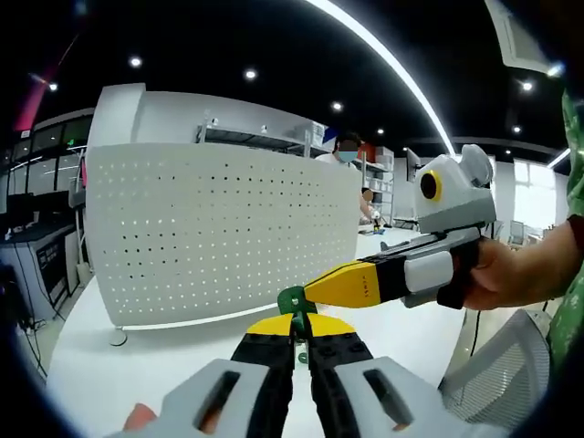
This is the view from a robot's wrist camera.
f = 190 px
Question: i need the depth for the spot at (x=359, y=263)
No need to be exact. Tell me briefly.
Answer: About 13cm.

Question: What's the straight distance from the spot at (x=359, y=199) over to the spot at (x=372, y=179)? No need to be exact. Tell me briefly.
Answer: Around 377cm.

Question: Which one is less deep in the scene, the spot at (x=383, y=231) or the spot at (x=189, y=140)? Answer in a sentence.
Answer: Pretty sure it's the spot at (x=383, y=231).

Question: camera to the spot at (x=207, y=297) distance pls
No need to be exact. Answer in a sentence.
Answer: The spot at (x=207, y=297) sits about 36cm away.

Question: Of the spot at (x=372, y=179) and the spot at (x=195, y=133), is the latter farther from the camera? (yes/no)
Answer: no

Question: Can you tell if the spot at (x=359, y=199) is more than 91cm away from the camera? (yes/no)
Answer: no

